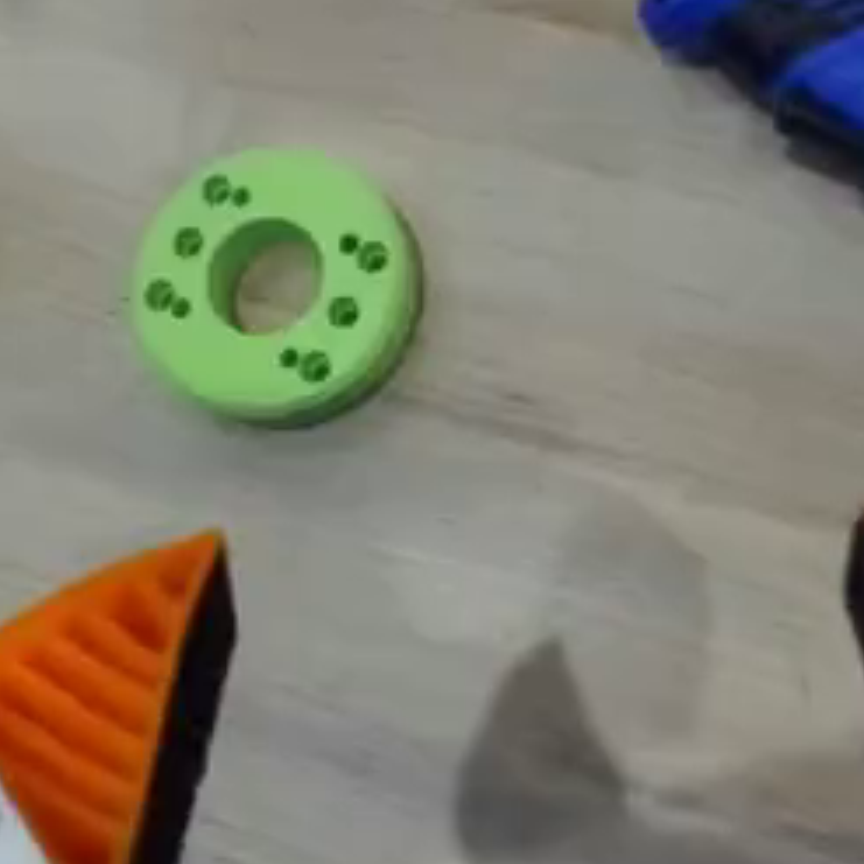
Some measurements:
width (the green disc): 87 millimetres
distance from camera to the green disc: 408 millimetres
